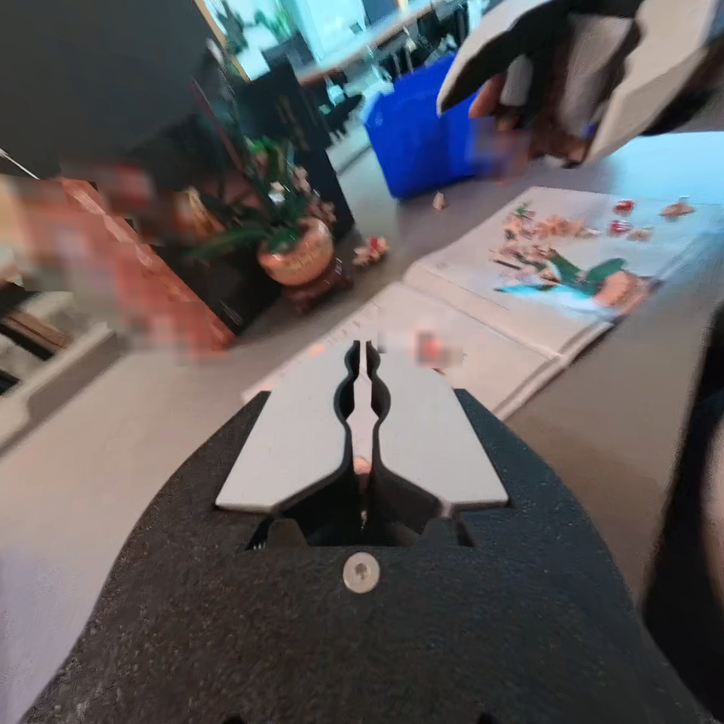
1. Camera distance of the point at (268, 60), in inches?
93.7 in.
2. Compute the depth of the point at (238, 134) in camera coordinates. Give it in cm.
25.8 cm.
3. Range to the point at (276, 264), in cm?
30.0 cm.
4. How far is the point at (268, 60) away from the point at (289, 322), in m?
3.152 m.
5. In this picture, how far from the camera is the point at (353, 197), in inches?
20.6 in.
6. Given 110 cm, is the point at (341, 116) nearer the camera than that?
No.
